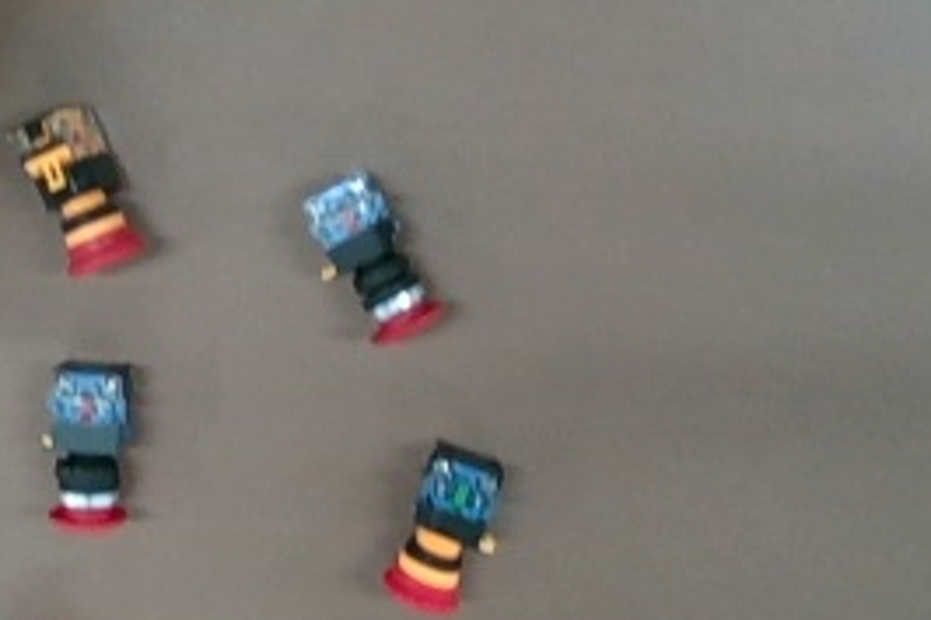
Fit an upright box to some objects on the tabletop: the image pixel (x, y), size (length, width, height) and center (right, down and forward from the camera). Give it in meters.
- small toy figure: [68, 155]; [0.075, 0.036, 0.036]; [-0.176, -0.057, 0.617] m

